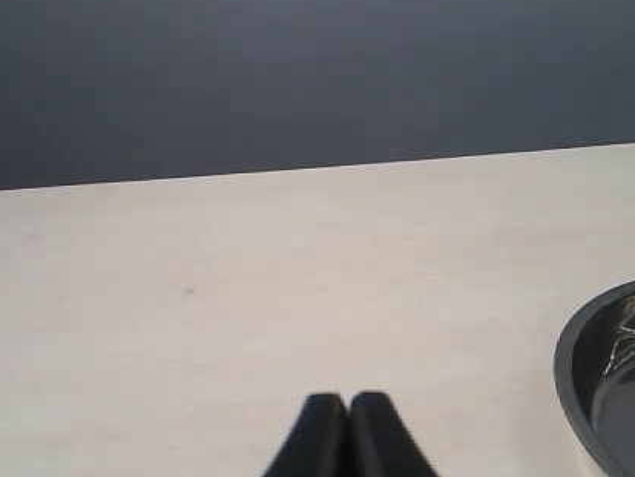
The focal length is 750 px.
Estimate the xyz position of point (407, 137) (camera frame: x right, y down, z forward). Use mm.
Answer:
(123, -138, 1029)

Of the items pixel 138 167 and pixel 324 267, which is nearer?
pixel 324 267

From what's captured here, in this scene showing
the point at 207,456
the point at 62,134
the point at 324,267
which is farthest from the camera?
the point at 62,134

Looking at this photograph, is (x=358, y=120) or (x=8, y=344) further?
(x=358, y=120)

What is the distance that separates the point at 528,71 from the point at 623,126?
0.177 m

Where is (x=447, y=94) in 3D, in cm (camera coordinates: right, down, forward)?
(17.3, -19.2, 100.6)

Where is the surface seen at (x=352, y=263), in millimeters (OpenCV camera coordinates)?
(25, 18, 541)

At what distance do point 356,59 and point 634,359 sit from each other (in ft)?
2.061

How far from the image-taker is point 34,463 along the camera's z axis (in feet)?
1.236

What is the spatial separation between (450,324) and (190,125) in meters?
0.592

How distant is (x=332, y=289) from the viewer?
51.1 cm

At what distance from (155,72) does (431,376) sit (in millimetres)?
636

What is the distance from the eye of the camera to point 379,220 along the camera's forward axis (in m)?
0.598

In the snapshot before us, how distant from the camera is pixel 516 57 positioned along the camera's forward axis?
996mm

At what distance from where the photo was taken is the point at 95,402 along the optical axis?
16.39 inches

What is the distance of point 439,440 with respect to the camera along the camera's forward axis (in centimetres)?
38.1

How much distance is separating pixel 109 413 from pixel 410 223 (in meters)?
0.280

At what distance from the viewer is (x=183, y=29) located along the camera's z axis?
916mm

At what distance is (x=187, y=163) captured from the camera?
39.23 inches

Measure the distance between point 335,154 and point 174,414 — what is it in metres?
0.664

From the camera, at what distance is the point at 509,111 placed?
1.031 m

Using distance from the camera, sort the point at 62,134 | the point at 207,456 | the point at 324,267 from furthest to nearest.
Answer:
the point at 62,134 → the point at 324,267 → the point at 207,456

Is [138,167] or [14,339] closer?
[14,339]
